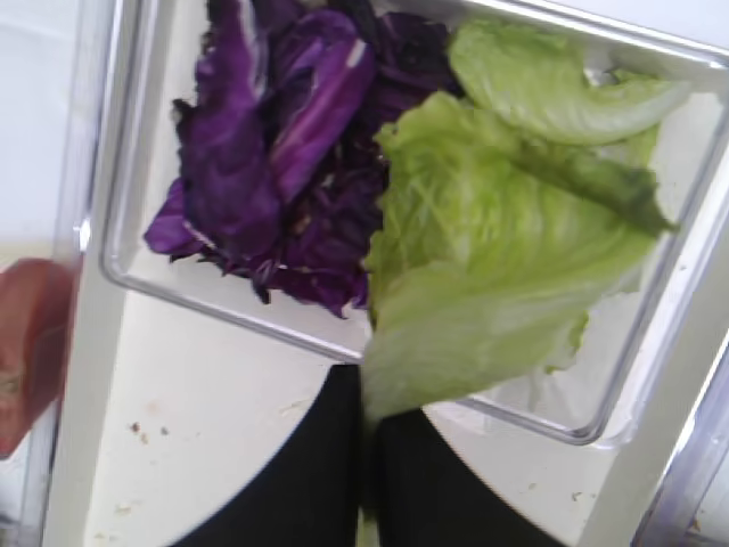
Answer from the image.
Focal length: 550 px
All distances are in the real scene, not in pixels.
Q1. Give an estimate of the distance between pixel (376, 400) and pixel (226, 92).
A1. 15.0 cm

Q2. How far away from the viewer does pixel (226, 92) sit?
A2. 20.9 cm

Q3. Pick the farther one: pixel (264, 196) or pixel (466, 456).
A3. pixel (466, 456)

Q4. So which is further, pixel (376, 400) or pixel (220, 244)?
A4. pixel (220, 244)

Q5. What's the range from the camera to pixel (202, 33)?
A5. 23.3 cm

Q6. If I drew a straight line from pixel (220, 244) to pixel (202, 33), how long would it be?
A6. 9.0 cm

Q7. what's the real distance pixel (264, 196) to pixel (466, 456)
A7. 15.1 cm

